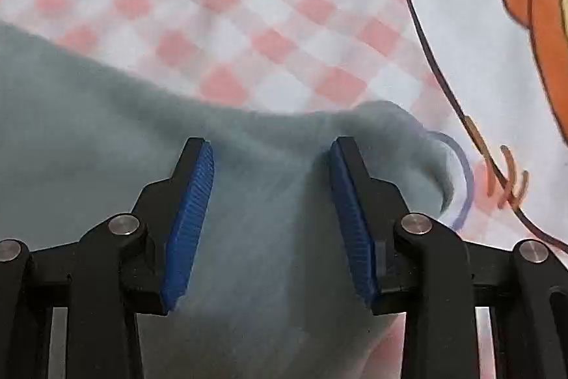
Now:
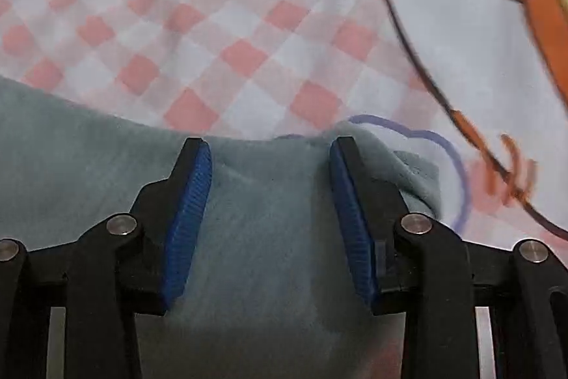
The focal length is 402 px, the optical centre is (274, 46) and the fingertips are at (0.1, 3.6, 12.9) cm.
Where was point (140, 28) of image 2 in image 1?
[175, 5]
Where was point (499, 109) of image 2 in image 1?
[502, 121]
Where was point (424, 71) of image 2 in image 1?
[440, 75]
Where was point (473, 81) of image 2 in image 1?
[481, 92]
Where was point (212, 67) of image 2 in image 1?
[244, 48]
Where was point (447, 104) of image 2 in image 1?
[458, 108]
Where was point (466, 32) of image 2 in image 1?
[478, 47]
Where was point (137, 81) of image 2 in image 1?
[171, 54]
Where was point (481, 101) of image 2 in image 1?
[487, 111]
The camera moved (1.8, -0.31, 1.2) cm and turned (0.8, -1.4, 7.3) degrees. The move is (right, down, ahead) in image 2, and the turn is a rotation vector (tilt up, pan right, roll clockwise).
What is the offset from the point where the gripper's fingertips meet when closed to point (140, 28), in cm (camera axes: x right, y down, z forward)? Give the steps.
Same point in image 1: (175, 5)
Lens distortion: too large to triangulate
Depth by eye ≈ 18.8 cm
Right of the camera ≈ -6.5 cm
Down from the camera ≈ -0.8 cm
Offset = (right, down, depth) - fingertips = (-6.5, -0.8, 18.8) - (0.1, 3.6, 12.9) = (-6.6, -4.4, 5.9) cm
Is that point where the fingertips would close? no
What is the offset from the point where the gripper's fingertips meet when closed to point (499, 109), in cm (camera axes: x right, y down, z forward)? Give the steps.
Same point in image 1: (502, 121)
Lens distortion: too large to triangulate
Depth by eye ≈ 13.5 cm
Right of the camera ≈ 8.6 cm
Down from the camera ≈ 2.4 cm
Offset = (right, down, depth) - fingertips = (8.6, 2.4, 13.5) - (0.1, 3.6, 12.9) = (8.5, -1.2, 0.6) cm
Is that point where the fingertips would close? no
